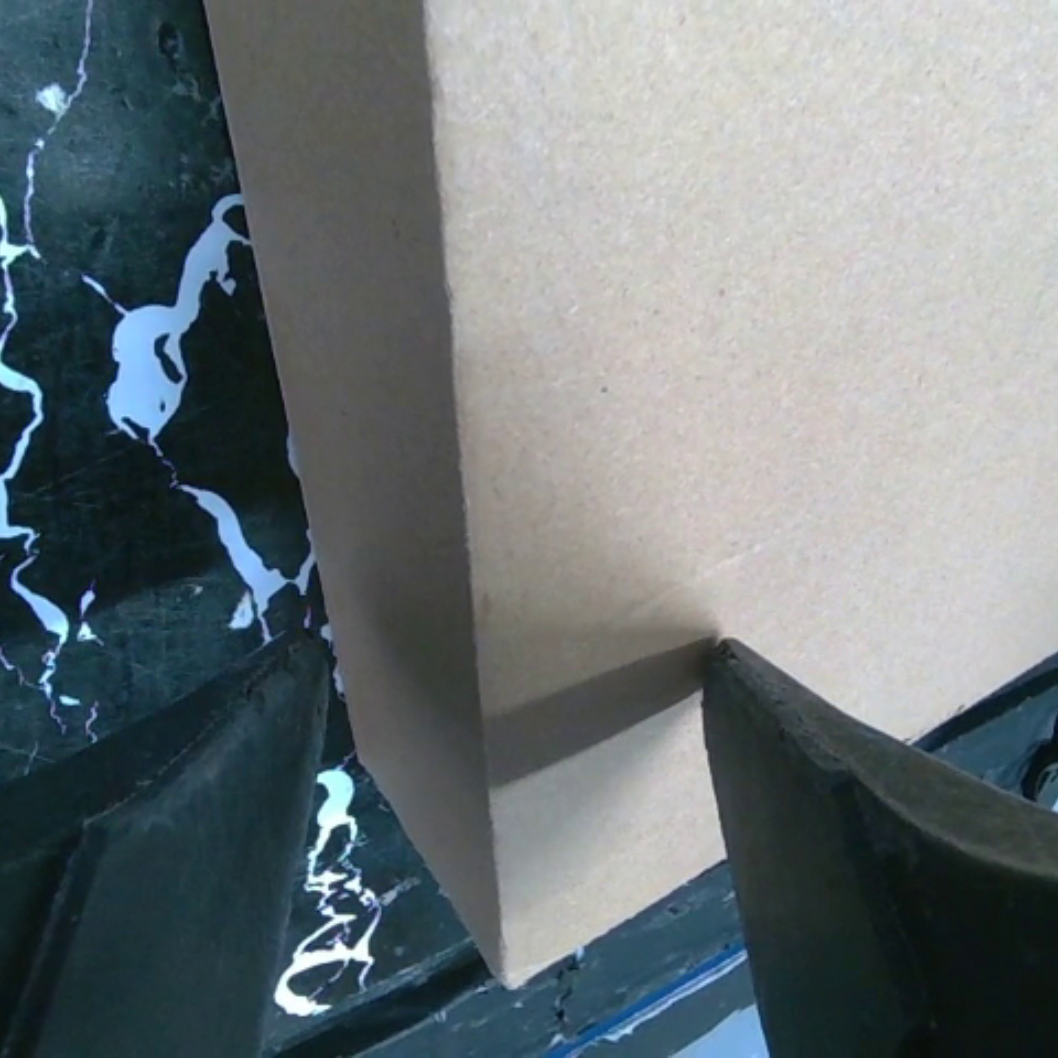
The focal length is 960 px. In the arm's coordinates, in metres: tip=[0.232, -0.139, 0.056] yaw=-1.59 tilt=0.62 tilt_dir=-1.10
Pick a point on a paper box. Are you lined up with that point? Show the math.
Paper box: at (765, 281)
Spot straight below the gripper: (509, 651)
Offset right in the image ≈ 0.021 m
Offset up in the image ≈ 0.062 m
Image right, in the arm's axes = (cos(yaw), sin(yaw)) = (cos(-1.59), sin(-1.59)) = (-0.019, -1.000)
Image up, in the arm's axes = (-sin(yaw), cos(yaw)) = (1.000, -0.019)
Move = offset right * image right + offset up * image up = 0.021 * (-0.019, -1.000) + 0.062 * (1.000, -0.019) = (0.062, -0.022) m
Target = tip + move = (0.232, -0.139) + (0.062, -0.022) = (0.294, -0.161) m
Distance to move = sqrt(0.062^2 + (-0.022)^2) = 0.066 m
Lined up (within 0.02 m)? 0.066 >= 0.02, so no
